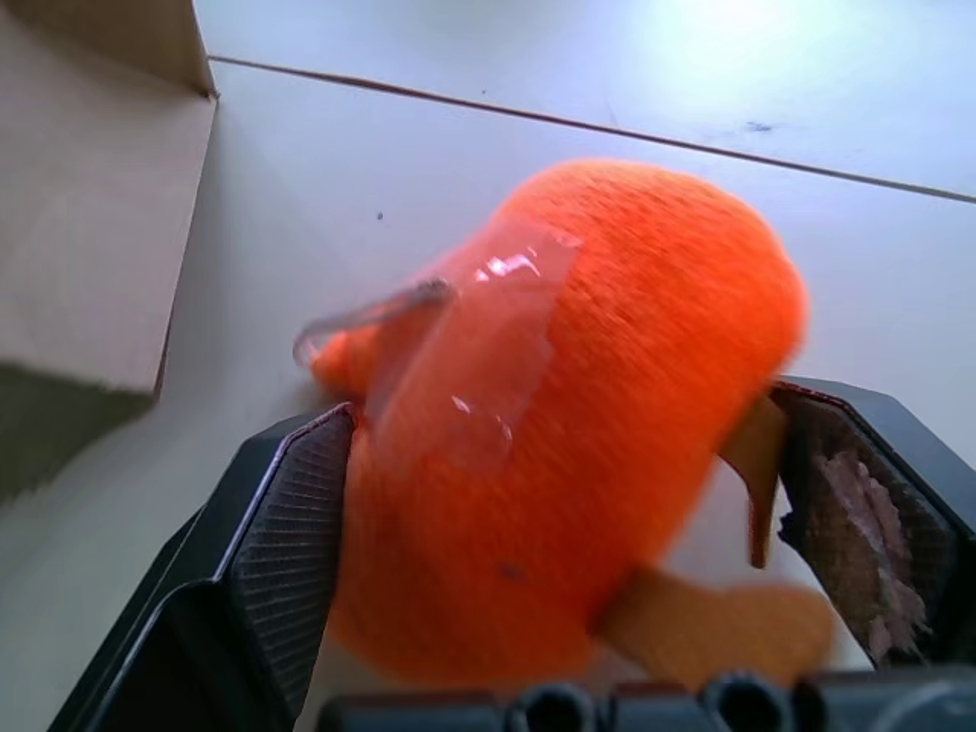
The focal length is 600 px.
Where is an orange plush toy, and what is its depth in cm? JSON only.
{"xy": [610, 398], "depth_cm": 8.0}
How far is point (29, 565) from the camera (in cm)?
10.5
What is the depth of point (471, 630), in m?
0.082
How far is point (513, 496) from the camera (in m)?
0.080
